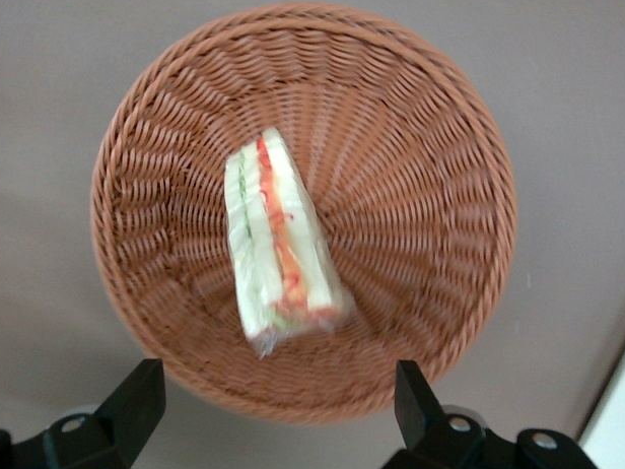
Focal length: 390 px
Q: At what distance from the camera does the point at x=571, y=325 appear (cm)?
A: 33.9 cm
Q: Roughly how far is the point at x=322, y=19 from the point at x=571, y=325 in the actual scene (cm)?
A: 31.9 cm
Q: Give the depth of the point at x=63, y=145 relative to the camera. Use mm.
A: 314 mm
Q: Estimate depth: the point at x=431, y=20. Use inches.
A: 11.4 in
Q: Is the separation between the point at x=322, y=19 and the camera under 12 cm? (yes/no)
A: no
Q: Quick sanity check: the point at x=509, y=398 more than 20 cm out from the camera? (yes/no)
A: yes
